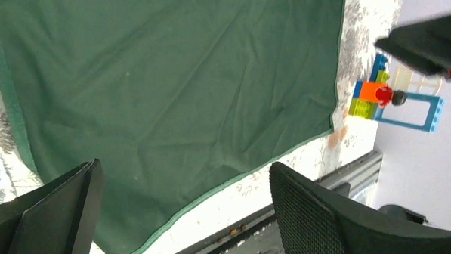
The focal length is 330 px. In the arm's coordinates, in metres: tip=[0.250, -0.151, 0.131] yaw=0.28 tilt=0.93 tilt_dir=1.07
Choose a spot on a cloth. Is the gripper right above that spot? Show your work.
Cloth: at (162, 38)
Spot straight below the gripper: (71, 116)
Offset right in the image ≈ 0.083 m
Offset up in the image ≈ 0.054 m
Image right, in the arm's axes = (cos(yaw), sin(yaw)) = (cos(0.28), sin(0.28)) = (0.961, 0.276)
Image up, in the arm's axes = (-sin(yaw), cos(yaw)) = (-0.276, 0.961)
Move = offset right × image right + offset up × image up = 0.083 × (0.961, 0.276) + 0.054 × (-0.276, 0.961) = (0.065, 0.075) m
New position = tip + move = (0.250, -0.151) + (0.065, 0.075) = (0.315, -0.076) m
Distance to move = √(0.065² + 0.075²) = 0.099 m
Lined up (within 0.02 m)? 0.099 ≥ 0.02, so no
